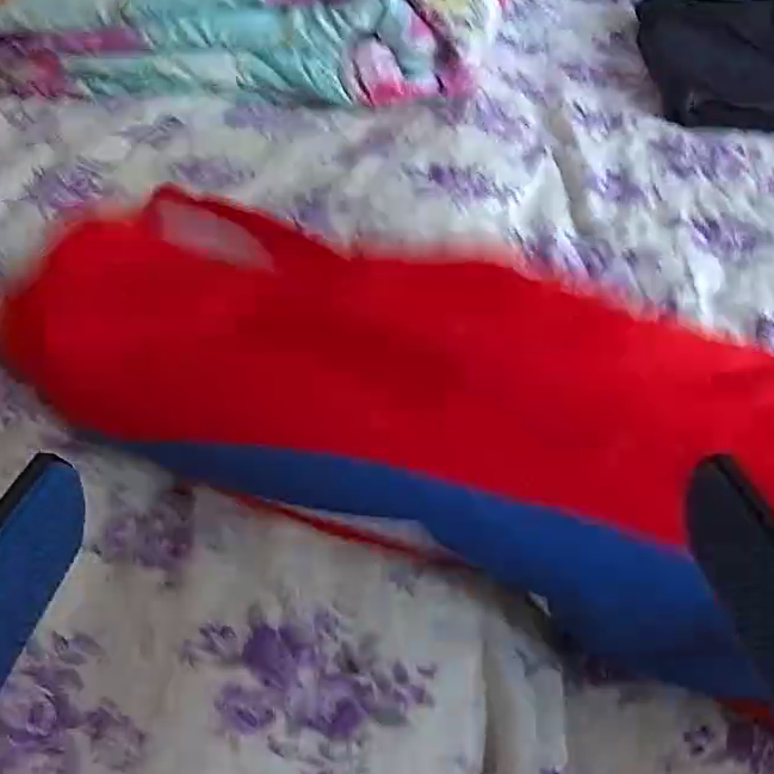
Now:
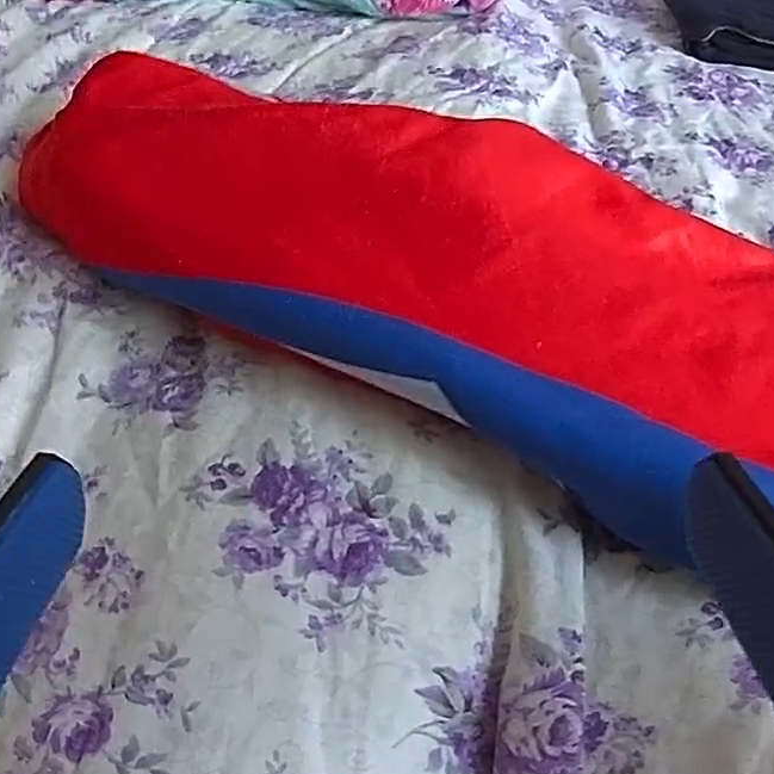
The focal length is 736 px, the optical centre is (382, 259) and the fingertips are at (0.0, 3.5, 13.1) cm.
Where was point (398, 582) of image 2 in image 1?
[384, 736]
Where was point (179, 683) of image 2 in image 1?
out of view
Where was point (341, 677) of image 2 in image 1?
out of view
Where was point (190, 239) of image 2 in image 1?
[173, 401]
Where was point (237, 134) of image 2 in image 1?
[218, 285]
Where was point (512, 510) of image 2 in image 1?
[493, 657]
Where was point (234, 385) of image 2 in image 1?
[221, 543]
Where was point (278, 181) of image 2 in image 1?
[258, 334]
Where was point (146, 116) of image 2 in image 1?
[128, 269]
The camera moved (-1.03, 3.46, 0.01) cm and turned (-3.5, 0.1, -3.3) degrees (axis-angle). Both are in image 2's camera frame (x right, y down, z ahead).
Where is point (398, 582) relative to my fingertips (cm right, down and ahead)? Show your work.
Match in image 1: (384, 736)
Lens distortion: too large to triangulate
Depth by eye ~ 17.2 cm
Right of the camera ~ 0.4 cm
Down from the camera ~ 8.1 cm
From the fingertips = (right, down, depth) - fingertips = (0.4, 8.1, 17.2) - (0.0, 3.5, 13.1) = (0.4, 4.6, 4.1) cm
Between the fingers? no
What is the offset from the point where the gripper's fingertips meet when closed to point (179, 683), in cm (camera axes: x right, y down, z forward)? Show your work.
Match in image 1: out of view, so can't triangulate
Depth by eye ~ 14.5 cm
Right of the camera ~ -4.7 cm
Down from the camera ~ 9.8 cm
From the fingertips = (right, down, depth) - fingertips = (-4.7, 9.8, 14.5) - (0.0, 3.5, 13.1) = (-4.7, 6.3, 1.4) cm
Between the fingers? no
